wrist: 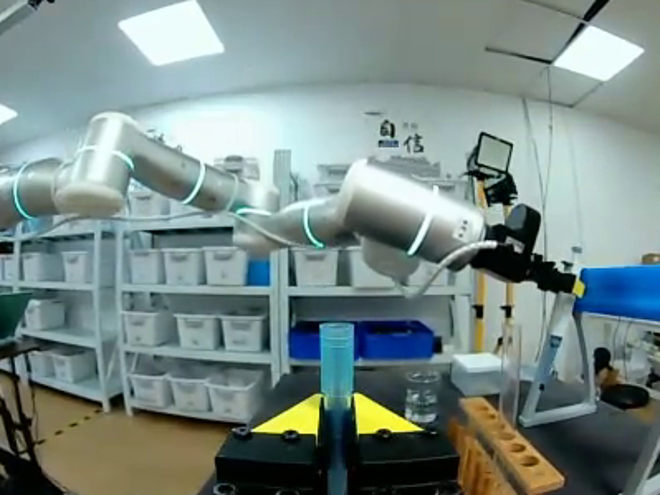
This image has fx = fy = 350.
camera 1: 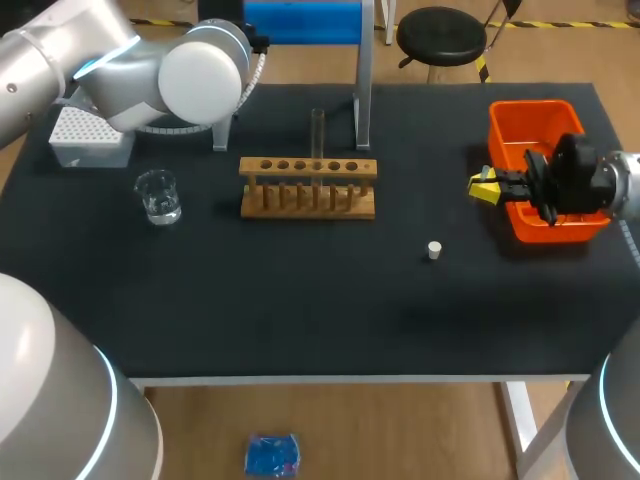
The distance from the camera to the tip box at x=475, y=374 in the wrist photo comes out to 0.65 m.
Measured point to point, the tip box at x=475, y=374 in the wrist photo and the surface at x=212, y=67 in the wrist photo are 2.72 m apart.
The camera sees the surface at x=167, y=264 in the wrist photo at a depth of 2.13 m.
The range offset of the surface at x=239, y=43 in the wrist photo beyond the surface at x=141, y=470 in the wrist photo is 0.79 m.
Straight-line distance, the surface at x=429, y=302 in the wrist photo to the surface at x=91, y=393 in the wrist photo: 2.73 m.
